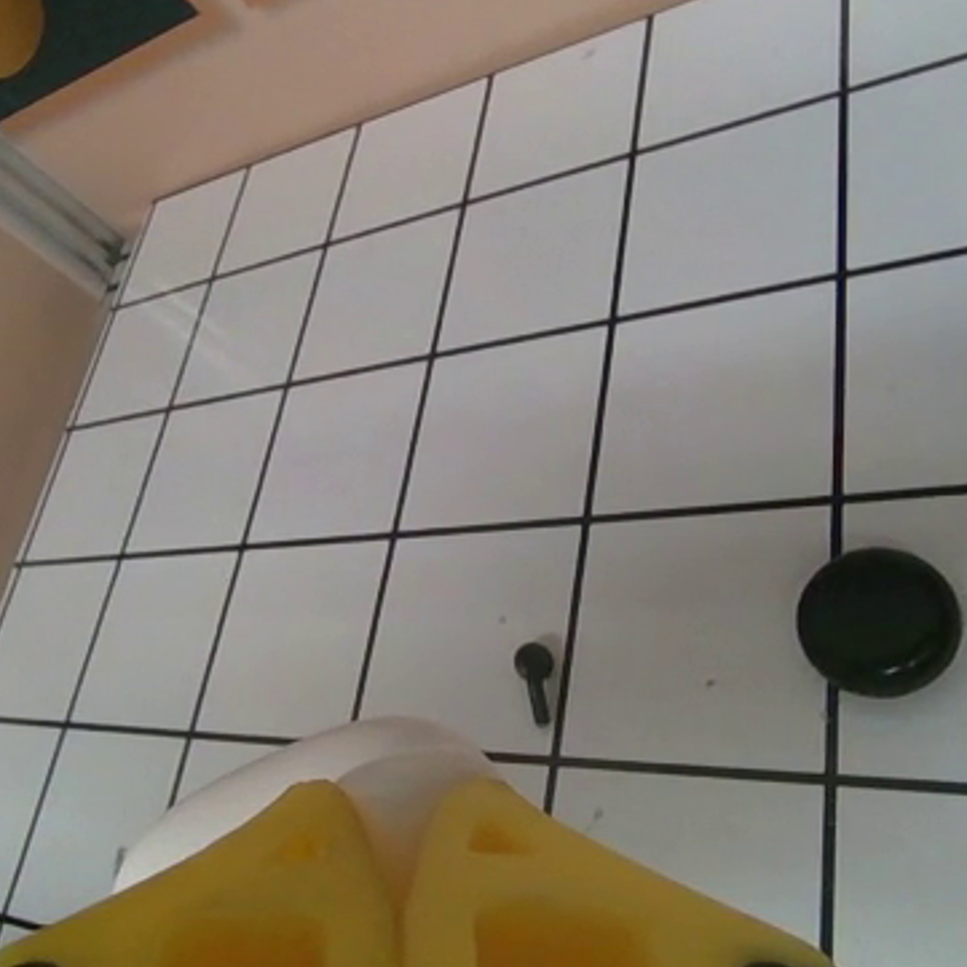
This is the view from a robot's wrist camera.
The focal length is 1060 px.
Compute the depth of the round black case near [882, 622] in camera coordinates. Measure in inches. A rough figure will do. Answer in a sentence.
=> In this image, the depth of the round black case near [882, 622] is roughly 13 in.
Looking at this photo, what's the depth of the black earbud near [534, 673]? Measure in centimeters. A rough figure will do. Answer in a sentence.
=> From the lens, the black earbud near [534, 673] is about 41 cm away.
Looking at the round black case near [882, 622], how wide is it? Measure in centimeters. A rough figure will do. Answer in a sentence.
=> To grasp the round black case near [882, 622], the gripper must open about 5 cm.
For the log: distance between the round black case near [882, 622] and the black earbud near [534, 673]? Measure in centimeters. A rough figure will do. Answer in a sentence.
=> The round black case near [882, 622] and the black earbud near [534, 673] are 13 cm apart.
